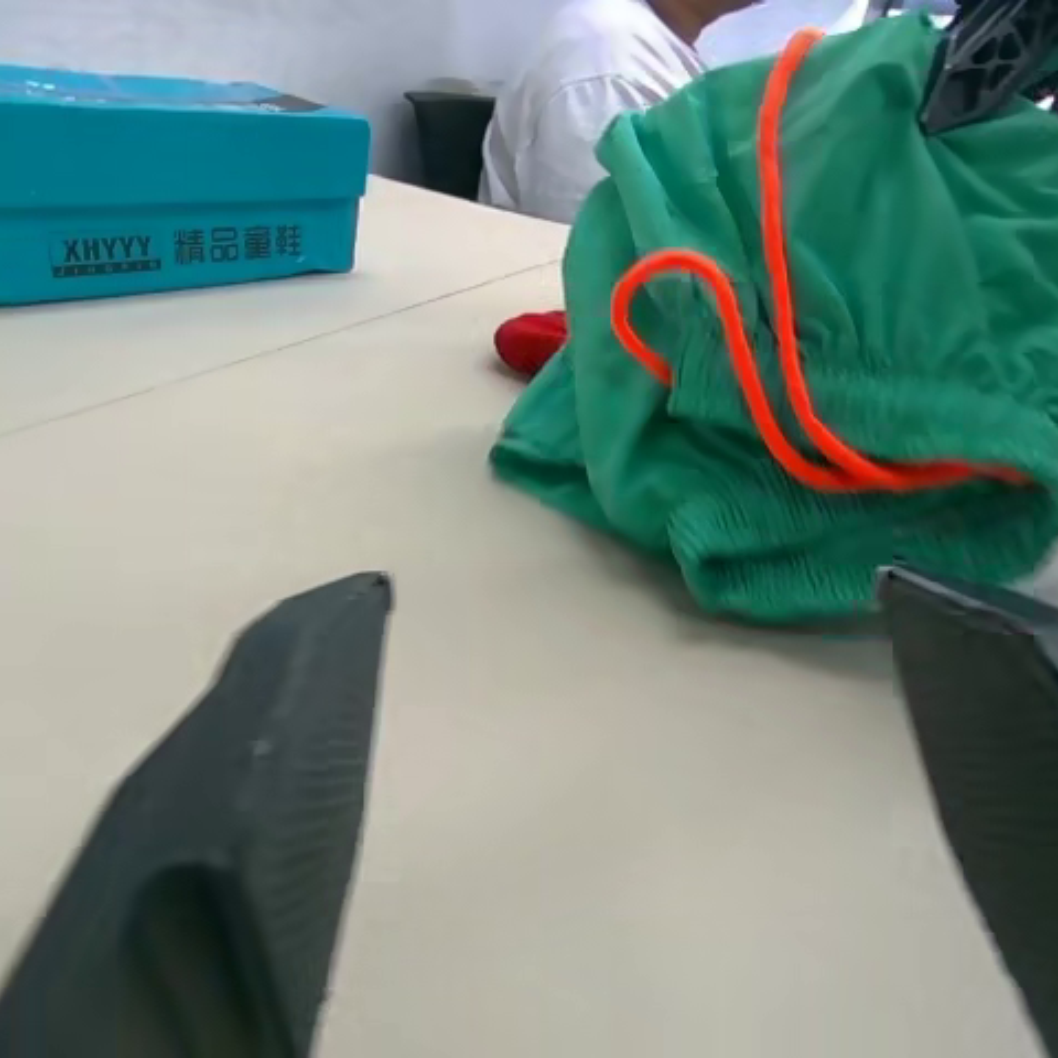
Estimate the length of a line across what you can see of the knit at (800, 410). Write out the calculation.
True size: about 15.3 cm
Opposite edges: (711, 610), (923, 137)
Size in pixels = sqrt((923 - 711)^2 + (610 - 137)^2) = 518 px
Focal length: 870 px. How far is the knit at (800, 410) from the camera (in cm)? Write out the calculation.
Distance = focal length * true size / size in pixels = 870 * 15.3 / 518 = 25.7 cm
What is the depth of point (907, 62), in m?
0.253
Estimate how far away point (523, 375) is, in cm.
45.4
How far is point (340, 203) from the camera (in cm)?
51.0
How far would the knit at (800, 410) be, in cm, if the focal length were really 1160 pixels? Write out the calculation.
Distance = focal length * true size / size in pixels = 1160 * 15.3 / 518 = 34.3 cm
